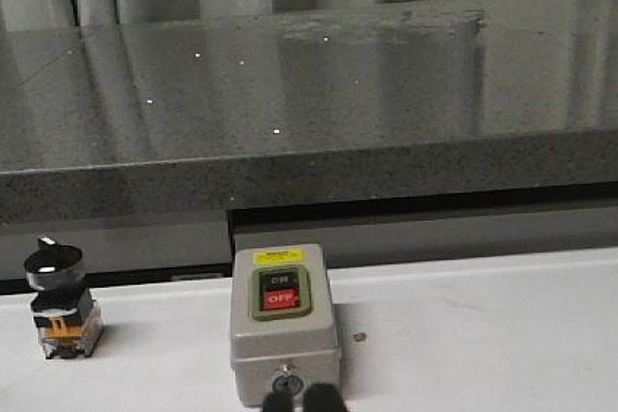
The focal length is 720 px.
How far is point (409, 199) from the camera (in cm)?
52.5
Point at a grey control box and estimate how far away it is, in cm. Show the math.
Position in the image: (285, 335)
Edges: (232, 330), (333, 315)
Size in pixels = sqrt((333 - 232)**2 + (330 - 315)**2) = 102 px
True size ~ 5.4 cm
Depth = focal length * true size / size in pixels = 720 * 5.4 / 102 = 38.1 cm
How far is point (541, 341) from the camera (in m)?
0.434
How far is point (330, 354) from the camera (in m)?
0.381
